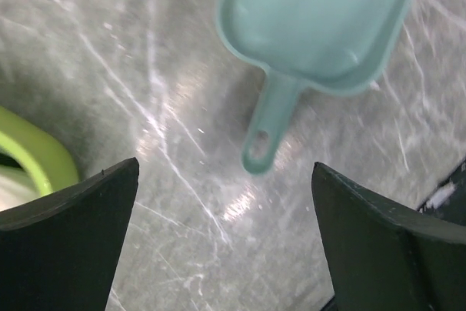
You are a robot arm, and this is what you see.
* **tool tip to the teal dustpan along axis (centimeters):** 16
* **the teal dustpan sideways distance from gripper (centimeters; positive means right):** 7
